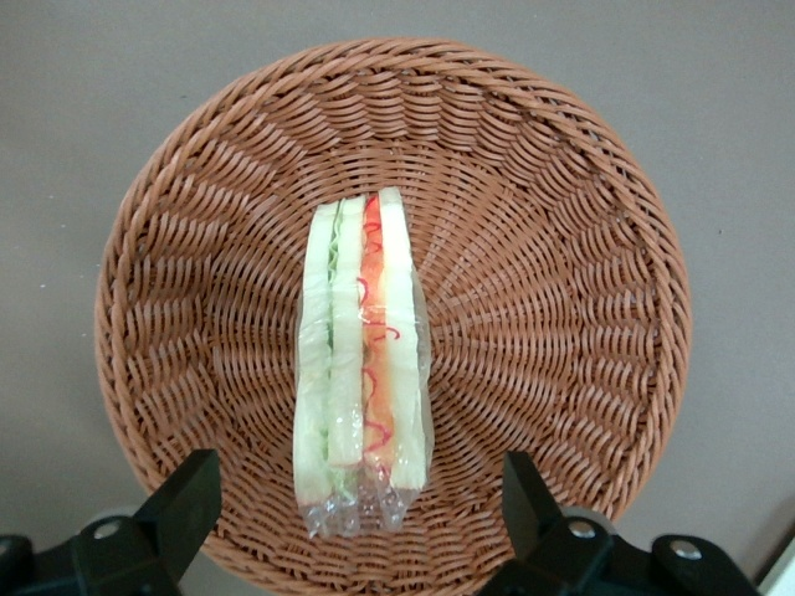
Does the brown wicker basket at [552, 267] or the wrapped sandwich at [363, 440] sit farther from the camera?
The brown wicker basket

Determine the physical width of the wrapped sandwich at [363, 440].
About 0.053 m

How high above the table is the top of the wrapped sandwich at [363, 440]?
About 0.135 m

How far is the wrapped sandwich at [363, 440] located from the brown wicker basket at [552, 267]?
About 0.156 m

